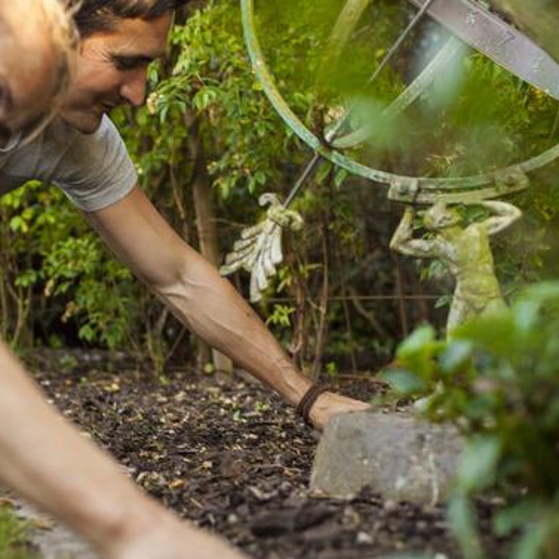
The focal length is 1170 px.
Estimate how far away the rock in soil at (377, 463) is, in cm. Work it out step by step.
Edge pixels: (314, 452), (458, 464)
Actual span ≈ 32.0 cm
Span in pixels = √((458 − 314)² + (464 − 452)²) = 144 px
Distance from the camera = focal length × actual span ÷ span in pixels = 1170 × 32.0 ÷ 144 = 260.0 cm
